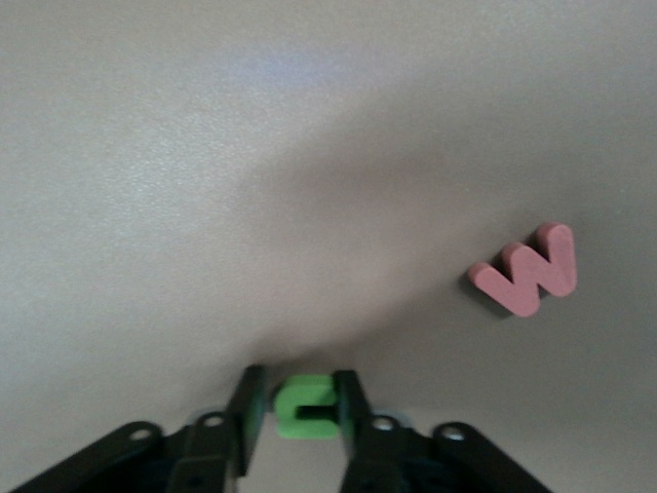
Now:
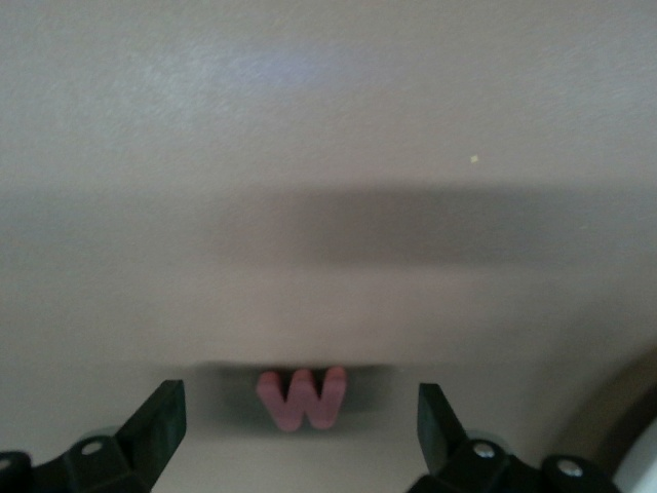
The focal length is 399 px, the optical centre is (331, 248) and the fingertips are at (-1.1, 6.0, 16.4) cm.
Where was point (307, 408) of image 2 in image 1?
[539, 278]
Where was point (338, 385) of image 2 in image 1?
[561, 233]
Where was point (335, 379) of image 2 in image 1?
[552, 228]
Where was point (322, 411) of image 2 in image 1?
[558, 273]
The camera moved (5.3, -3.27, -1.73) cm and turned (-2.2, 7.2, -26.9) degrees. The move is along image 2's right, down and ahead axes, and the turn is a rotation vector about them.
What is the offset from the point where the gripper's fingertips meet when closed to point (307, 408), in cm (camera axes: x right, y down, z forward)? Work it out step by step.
Match in image 1: (539, 278)
Lens distortion: small
Corrected for the turn = (539, 278) rotated by (2.2, -7.2, 26.9) degrees = (450, 337)
Parallax in x = 450 - 307 = 143 px
Pixels from centre = 450 - 331 = 119 px
Depth = (focal length * move right - pixels from centre * move ahead) / parallax = (399 * 5.3 - 119 * (-1.73)) / 143 = (2114.7 - (-205.87)) / 143 = 2320.57 / 143 = 16.2 cm
Right of the camera = (x - centre x) * depth / focal length = (307 - 331) * 16.2 / 399 = -1.0 cm
Down from the camera = (y - centre y) * depth / focal length = (408 - 248) * 16.2 / 399 = 6.5 cm
From the fingertips = (right, down, depth) - fingertips = (-1.0, 6.5, 16.2) - (-1.1, 6.0, 16.4) = (0.1, 0.5, -0.2) cm
Between the fingers? yes
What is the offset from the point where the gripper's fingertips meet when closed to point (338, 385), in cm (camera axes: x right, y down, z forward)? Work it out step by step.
Match in image 1: (561, 233)
Lens distortion: small
Corrected for the turn = (561, 233) rotated by (2.2, -7.2, 26.9) degrees = (486, 308)
Parallax in x = 486 - 338 = 148 px
Pixels from centre = 486 - 331 = 155 px
Depth = (focal length * move right - pixels from centre * move ahead) / parallax = (399 * 5.3 - 155 * (-1.73)) / 148 = (2114.7 - (-268.15)) / 148 = 2382.85 / 148 = 16.1 cm
Right of the camera = (x - centre x) * depth / focal length = (338 - 331) * 16.1 / 399 = 0.3 cm
Down from the camera = (y - centre y) * depth / focal length = (385 - 248) * 16.1 / 399 = 5.5 cm
From the fingertips = (right, down, depth) - fingertips = (0.3, 5.5, 16.1) - (-1.1, 6.0, 16.4) = (1.4, -0.5, -0.3) cm
Between the fingers? yes
